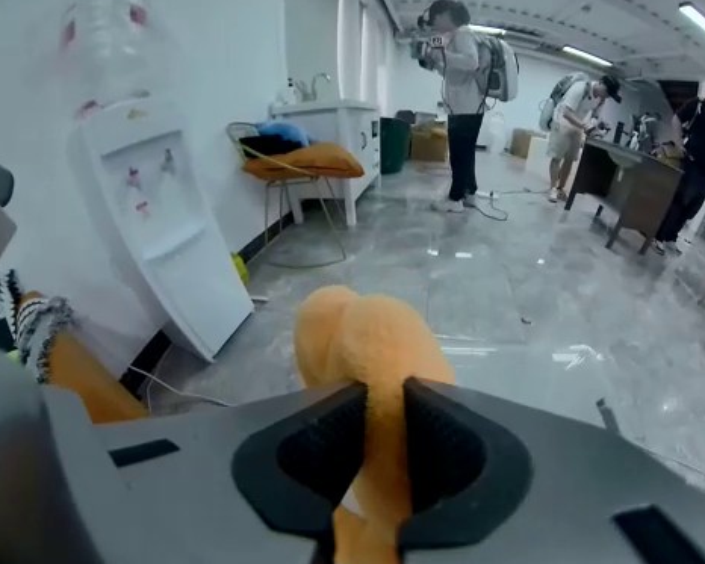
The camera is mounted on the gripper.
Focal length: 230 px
Operator: Now find how far the spot at column 418, row 136 is from the orange pillow at column 360, row 343. [centimeters]
It may not be in the frame, in which case answer N/A.
Robot: 417
Operator: Estimate depth: the spot at column 230, row 165. [centimeters]
Robot: 111
